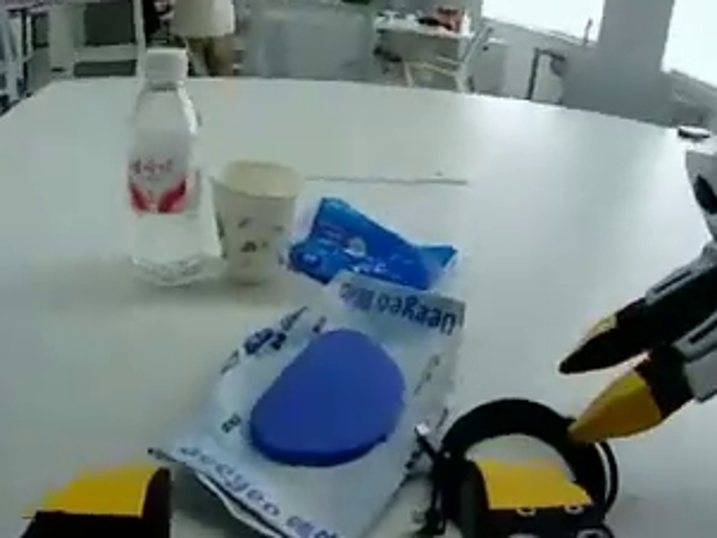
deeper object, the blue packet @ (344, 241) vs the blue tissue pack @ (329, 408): The blue packet
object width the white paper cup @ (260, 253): 5.5cm
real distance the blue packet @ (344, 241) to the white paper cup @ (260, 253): 8.7cm
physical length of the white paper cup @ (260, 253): 9.6cm
